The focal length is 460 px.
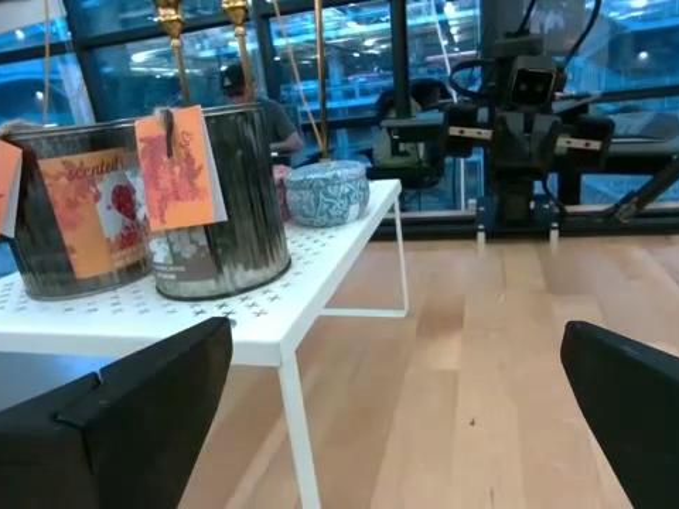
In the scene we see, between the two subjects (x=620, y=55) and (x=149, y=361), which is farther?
(x=620, y=55)

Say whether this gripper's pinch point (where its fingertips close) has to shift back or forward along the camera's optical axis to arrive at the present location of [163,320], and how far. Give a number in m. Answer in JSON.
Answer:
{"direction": "forward", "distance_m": 0.107}

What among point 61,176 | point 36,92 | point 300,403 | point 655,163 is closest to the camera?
point 300,403

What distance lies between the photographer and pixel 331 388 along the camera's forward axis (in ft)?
1.334

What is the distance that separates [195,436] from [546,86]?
21.79 inches

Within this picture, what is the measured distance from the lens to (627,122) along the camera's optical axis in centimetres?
121.0

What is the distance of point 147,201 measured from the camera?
20.8 cm

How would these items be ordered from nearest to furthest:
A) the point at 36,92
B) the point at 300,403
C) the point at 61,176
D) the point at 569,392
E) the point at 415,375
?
the point at 300,403, the point at 61,176, the point at 569,392, the point at 415,375, the point at 36,92

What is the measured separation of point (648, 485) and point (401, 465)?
0.842 ft

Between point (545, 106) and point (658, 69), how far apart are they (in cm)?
330.8

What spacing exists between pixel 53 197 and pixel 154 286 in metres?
0.068

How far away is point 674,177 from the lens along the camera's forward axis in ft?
2.050

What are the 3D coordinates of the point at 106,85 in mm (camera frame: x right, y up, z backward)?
(-1895, 1377, -3769)

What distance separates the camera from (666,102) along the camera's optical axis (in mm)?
3037

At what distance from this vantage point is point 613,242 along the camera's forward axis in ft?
2.130

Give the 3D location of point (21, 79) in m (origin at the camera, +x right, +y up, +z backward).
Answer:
(-2.623, 1.443, -3.832)

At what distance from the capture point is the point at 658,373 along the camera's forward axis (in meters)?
0.075

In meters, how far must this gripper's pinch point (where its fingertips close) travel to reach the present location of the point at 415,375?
0.318

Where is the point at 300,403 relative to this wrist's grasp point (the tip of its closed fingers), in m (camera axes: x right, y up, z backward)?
(-0.029, -0.042, -0.083)

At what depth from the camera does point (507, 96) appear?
1.758 ft

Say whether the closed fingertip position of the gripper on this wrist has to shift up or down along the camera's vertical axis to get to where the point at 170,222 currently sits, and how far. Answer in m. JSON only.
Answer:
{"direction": "up", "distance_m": 0.034}

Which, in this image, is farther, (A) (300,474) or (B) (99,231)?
(B) (99,231)

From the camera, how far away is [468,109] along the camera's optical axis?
1.768ft

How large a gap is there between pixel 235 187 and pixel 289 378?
0.304ft

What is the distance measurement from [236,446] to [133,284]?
159 millimetres

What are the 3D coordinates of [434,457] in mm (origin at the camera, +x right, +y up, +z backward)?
(66, -141, -314)

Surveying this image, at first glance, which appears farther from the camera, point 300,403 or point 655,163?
point 655,163
